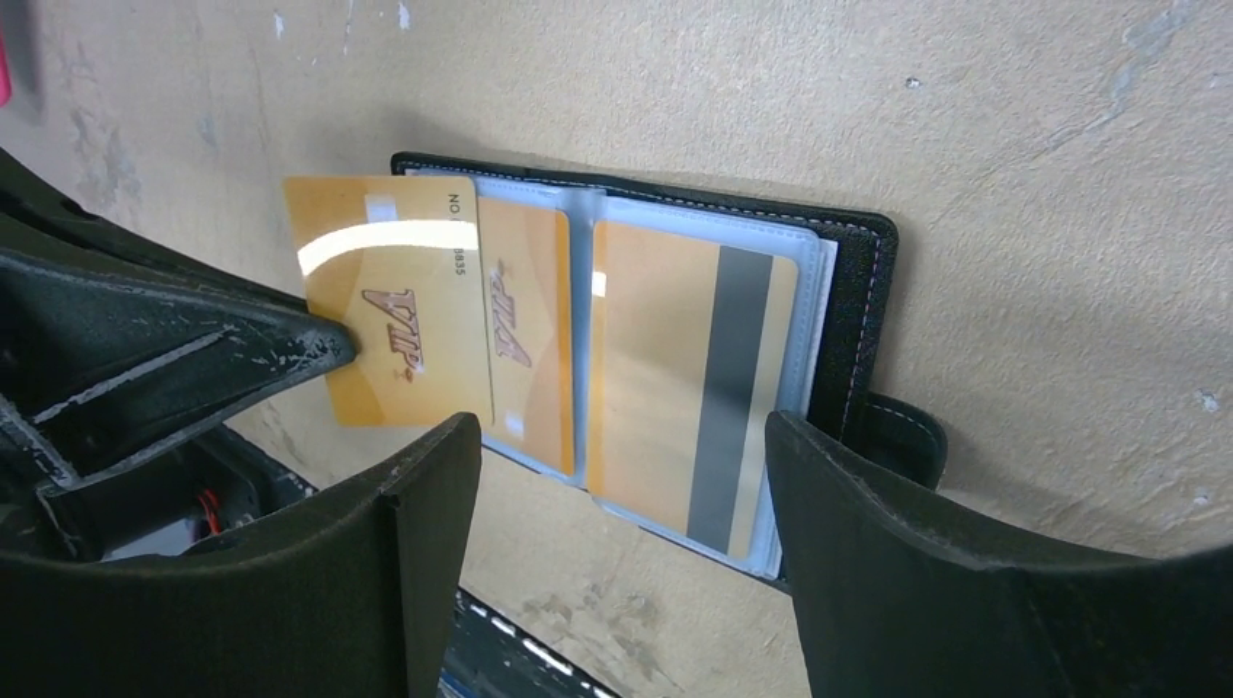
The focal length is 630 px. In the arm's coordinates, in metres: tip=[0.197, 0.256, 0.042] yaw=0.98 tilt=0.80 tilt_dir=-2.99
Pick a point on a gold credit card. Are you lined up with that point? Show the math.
Gold credit card: at (387, 229)
Where the gripper would land if lowered straight down: (678, 389)
Error right in the picture ≈ -0.086 m
Error up in the picture ≈ 0.039 m
Picture right, in the arm's axes = (cos(yaw), sin(yaw)) = (cos(0.98), sin(0.98)) = (0.557, 0.830)
Picture up, in the arm's axes = (-sin(yaw), cos(yaw)) = (-0.830, 0.557)
Move = error right × picture right + error up × picture up = -0.086 × (0.557, 0.830) + 0.039 × (-0.830, 0.557) = (-0.080, -0.050) m
Goal = tip + move = (0.197, 0.256) + (-0.080, -0.050) = (0.117, 0.206) m
Length of the move = √((-0.080)² + (-0.050)²) = 0.094 m
Lined up (within 0.02 m)? 0.094 ≥ 0.02, so no
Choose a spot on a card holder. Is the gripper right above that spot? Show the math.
Card holder: at (746, 243)
Where the gripper would land if lowered straight down: (678, 389)
Error right in the picture ≈ 0.018 m
Error up in the picture ≈ 0.041 m
Picture right, in the arm's axes = (cos(yaw), sin(yaw)) = (cos(0.98), sin(0.98)) = (0.557, 0.830)
Picture up, in the arm's axes = (-sin(yaw), cos(yaw)) = (-0.830, 0.557)
Move = error right × picture right + error up × picture up = 0.018 × (0.557, 0.830) + 0.041 × (-0.830, 0.557) = (-0.024, 0.038) m
Goal = tip + move = (0.197, 0.256) + (-0.024, 0.038) = (0.173, 0.294) m
Length of the move = √((-0.024)² + 0.038²) = 0.045 m
Lined up (within 0.02 m)? 0.045 ≥ 0.02, so no
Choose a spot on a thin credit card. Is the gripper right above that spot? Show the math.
Thin credit card: at (691, 297)
Where the gripper would land if lowered straight down: (678, 389)
Error right in the picture ≈ 0.004 m
Error up in the picture ≈ 0.027 m
Picture right, in the arm's axes = (cos(yaw), sin(yaw)) = (cos(0.98), sin(0.98)) = (0.557, 0.830)
Picture up, in the arm's axes = (-sin(yaw), cos(yaw)) = (-0.830, 0.557)
Move = error right × picture right + error up × picture up = 0.004 × (0.557, 0.830) + 0.027 × (-0.830, 0.557) = (-0.020, 0.018) m
Goal = tip + move = (0.197, 0.256) + (-0.020, 0.018) = (0.177, 0.274) m
Length of the move = √((-0.020)² + 0.018²) = 0.027 m
Lined up (within 0.02 m)? 0.027 ≥ 0.02, so no
